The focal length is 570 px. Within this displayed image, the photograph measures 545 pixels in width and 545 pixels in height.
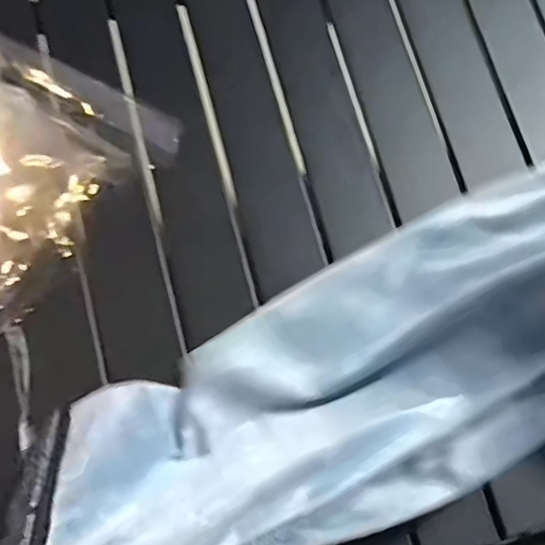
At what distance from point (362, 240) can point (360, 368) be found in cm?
11.7

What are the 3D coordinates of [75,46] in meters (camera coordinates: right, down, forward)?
(-0.156, -0.181, 0.512)

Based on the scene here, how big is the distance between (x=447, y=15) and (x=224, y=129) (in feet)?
0.698

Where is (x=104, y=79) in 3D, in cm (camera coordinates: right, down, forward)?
(-13.0, -15.2, 50.0)

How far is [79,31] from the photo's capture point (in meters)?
0.519

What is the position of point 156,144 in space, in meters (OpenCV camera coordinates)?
(-0.087, -0.097, 0.477)

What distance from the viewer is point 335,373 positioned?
36.9cm

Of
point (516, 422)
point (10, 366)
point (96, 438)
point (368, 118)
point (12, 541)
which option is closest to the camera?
point (12, 541)

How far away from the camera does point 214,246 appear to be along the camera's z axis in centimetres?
44.8

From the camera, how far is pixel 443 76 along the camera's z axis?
0.479 metres

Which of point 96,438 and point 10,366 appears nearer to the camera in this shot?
point 96,438

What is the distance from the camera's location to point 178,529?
257 millimetres

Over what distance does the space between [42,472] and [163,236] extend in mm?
200

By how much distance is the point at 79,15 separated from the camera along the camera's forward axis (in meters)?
0.526

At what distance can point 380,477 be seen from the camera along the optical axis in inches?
11.42

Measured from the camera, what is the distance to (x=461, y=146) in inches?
18.31

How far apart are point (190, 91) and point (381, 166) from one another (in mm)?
166

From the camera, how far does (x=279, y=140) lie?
0.474 m

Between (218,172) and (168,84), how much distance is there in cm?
8.9

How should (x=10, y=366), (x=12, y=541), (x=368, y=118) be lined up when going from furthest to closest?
(x=368, y=118) → (x=10, y=366) → (x=12, y=541)

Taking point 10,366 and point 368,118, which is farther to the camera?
point 368,118

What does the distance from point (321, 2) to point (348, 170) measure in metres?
0.158

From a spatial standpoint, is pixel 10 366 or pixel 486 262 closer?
pixel 486 262
